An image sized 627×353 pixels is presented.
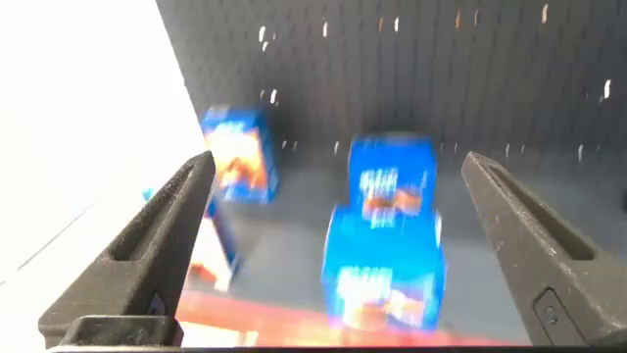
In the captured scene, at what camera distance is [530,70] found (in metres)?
0.44

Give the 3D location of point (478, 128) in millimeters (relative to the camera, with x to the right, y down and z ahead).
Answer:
(258, -82, 502)

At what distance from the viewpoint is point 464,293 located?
0.36m

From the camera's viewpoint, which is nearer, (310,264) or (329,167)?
(310,264)

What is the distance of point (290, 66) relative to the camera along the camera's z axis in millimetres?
502

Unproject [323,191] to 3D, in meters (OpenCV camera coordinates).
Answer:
(0.016, 0.018, 0.531)

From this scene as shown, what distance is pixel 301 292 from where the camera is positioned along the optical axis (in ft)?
1.27

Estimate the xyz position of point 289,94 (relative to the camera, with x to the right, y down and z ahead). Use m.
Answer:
(-0.041, -0.143, 0.533)

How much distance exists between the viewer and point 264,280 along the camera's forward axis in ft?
1.33

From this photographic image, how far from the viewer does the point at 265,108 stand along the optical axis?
559 mm

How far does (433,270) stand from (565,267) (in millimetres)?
228

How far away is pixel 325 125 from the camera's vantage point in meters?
0.55

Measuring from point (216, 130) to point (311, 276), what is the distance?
0.25m

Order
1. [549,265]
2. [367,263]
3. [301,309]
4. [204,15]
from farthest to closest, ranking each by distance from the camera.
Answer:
[204,15], [301,309], [367,263], [549,265]

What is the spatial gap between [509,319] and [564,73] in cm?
33.5

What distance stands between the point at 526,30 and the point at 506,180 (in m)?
0.43

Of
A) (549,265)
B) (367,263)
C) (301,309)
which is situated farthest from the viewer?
(301,309)

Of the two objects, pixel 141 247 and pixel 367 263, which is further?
pixel 367 263

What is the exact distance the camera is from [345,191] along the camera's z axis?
524 mm

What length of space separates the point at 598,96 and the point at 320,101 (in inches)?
15.41

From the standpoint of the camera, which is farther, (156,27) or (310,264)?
(156,27)

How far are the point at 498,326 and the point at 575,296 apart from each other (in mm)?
322

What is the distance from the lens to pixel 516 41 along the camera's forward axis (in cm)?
42.1
